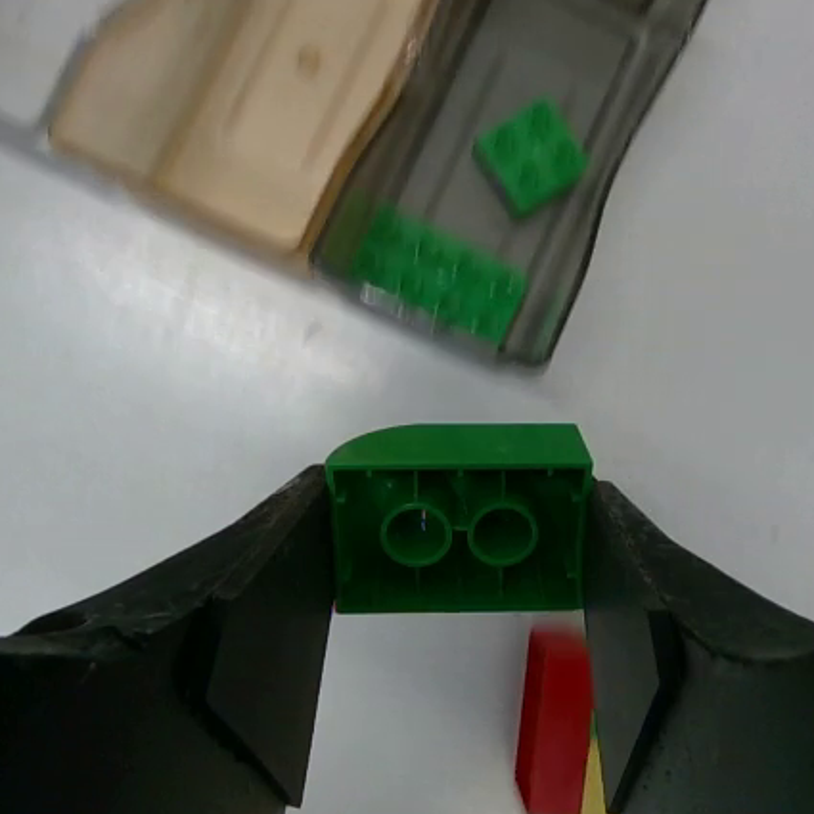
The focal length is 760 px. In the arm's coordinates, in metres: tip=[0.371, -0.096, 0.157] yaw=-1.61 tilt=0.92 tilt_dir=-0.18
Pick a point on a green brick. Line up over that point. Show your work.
Green brick: pixel (458, 518)
Where the gripper would land: (459, 493)
Gap right in the image ≈ -0.001 m
Gap up in the image ≈ -0.004 m
Image right, in the arm's axes = (cos(yaw), sin(yaw)) = (cos(-1.61), sin(-1.61)) = (-0.039, -0.999)
Image up, in the arm's axes = (-sin(yaw), cos(yaw)) = (0.999, -0.039)
Move = gap right × image right + gap up × image up = -0.001 × (-0.039, -0.999) + (-0.004) × (0.999, -0.039) = (-0.004, 0.001) m
Goal = tip + move = (0.371, -0.096) + (-0.004, 0.001) = (0.367, -0.095) m
Distance to move = √((-0.004)² + 0.001²) = 0.004 m
Lined up before the move (within 0.02 m)? 0.004 < 0.02, so yes
